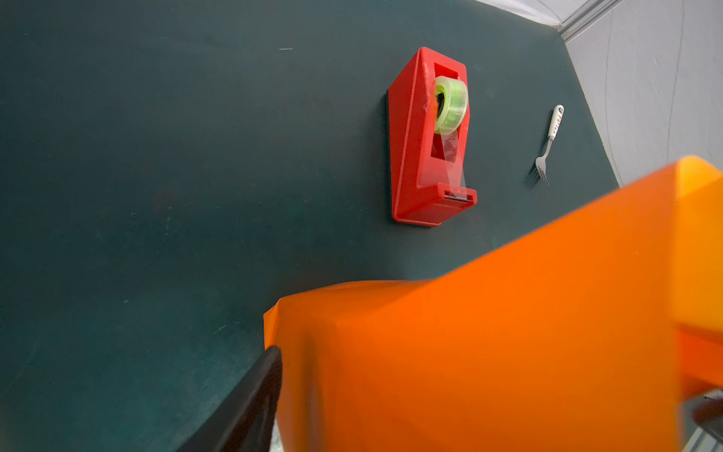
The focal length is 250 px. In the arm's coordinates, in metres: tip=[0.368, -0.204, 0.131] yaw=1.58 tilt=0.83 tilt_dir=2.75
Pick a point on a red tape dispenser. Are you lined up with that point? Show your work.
Red tape dispenser: at (427, 91)
Where the gripper would land if it went straight down: (293, 330)
Offset right in the image: about 0.096 m
Offset up in the image: about 0.191 m
Image right, in the arm's axes = (cos(yaw), sin(yaw)) = (cos(1.58), sin(1.58)) = (-0.009, 1.000)
Image up, in the arm's axes = (-sin(yaw), cos(yaw)) = (-1.000, -0.009)
Move = offset right * image right + offset up * image up = 0.096 * (-0.009, 1.000) + 0.191 * (-1.000, -0.009) = (-0.192, 0.094) m
New position = tip + move = (0.368, -0.204) + (-0.192, 0.094) = (0.176, -0.110) m
Distance to move = sqrt((-0.192)^2 + 0.094^2) = 0.214 m
Lined up (within 0.02 m)? 0.214 >= 0.02, so no
